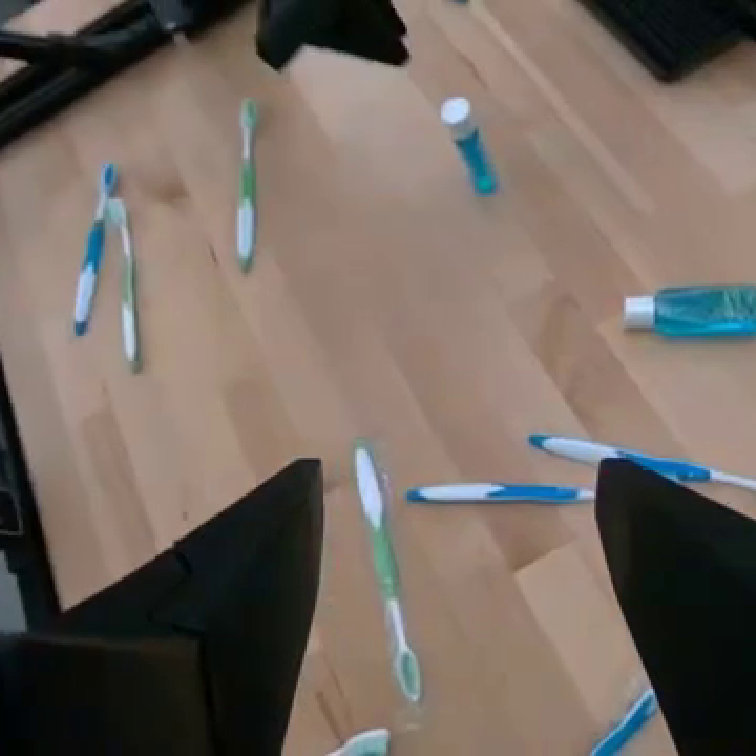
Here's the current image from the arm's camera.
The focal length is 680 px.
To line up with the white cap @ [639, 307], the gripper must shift right.
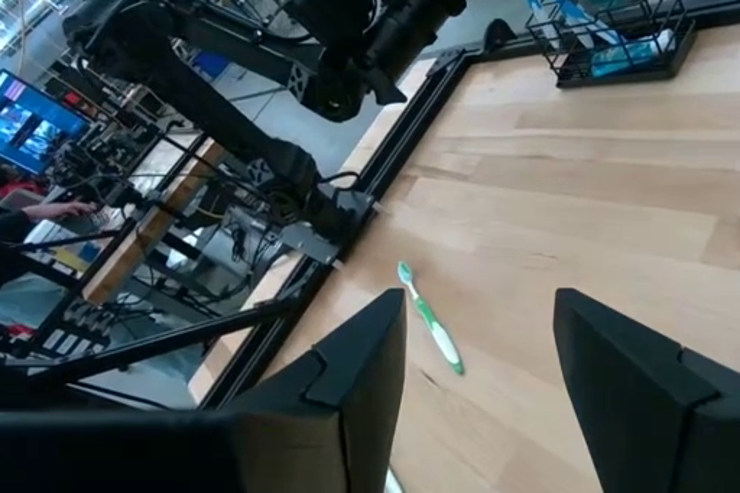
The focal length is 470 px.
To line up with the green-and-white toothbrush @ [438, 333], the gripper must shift left.
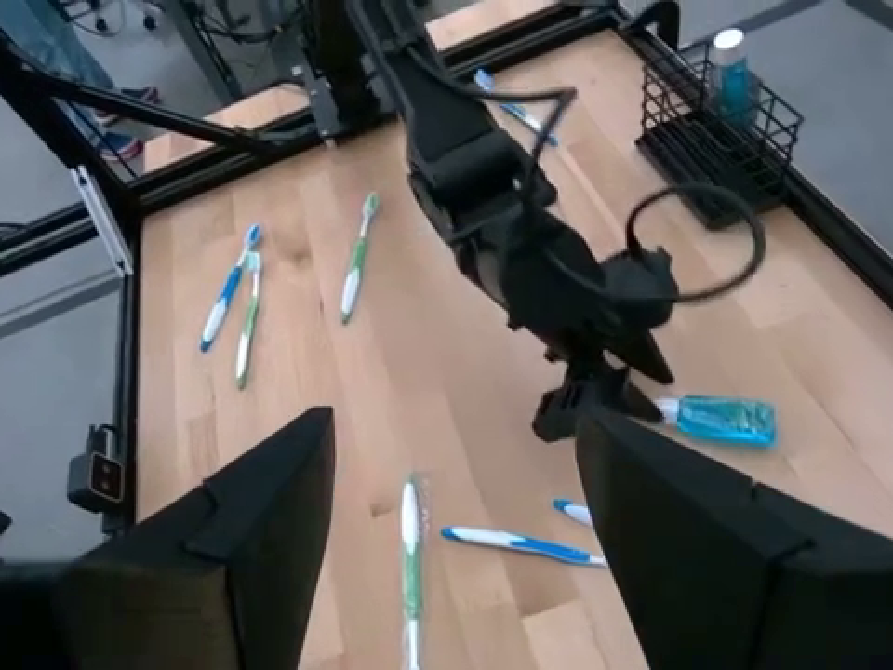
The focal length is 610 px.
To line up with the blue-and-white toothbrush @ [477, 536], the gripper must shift right.
